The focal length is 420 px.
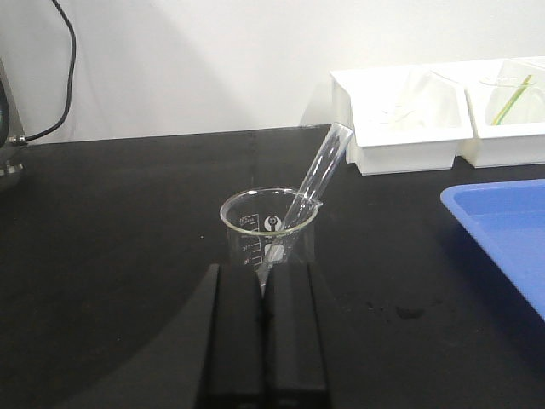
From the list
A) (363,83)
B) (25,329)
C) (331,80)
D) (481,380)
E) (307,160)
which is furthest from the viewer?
(331,80)

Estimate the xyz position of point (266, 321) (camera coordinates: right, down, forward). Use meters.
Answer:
(0.000, 0.028, 0.090)

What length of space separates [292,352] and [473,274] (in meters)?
0.372

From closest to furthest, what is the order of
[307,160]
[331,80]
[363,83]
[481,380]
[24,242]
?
[481,380], [24,242], [307,160], [363,83], [331,80]

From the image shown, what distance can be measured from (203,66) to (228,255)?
1.521ft

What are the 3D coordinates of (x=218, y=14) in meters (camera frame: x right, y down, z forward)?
(-0.082, -0.314, 0.756)

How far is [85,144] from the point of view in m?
0.825

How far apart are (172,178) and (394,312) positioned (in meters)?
0.401

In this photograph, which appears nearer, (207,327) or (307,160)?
(207,327)

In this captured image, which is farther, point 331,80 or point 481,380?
point 331,80

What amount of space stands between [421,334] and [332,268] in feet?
0.346

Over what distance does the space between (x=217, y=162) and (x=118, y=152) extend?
20.4cm

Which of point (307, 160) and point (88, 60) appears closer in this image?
point (307, 160)

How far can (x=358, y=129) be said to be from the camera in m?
0.571

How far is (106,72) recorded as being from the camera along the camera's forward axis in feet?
2.599

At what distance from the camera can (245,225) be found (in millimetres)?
364

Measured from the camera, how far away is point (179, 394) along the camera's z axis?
64 mm

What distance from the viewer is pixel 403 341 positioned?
330mm

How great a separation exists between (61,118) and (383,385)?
0.817 metres

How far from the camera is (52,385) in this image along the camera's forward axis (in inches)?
12.33

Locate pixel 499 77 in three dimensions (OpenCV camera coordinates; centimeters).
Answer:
(40.9, -19.6, 73.8)

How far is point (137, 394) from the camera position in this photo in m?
0.063

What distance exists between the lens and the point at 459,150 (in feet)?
2.074
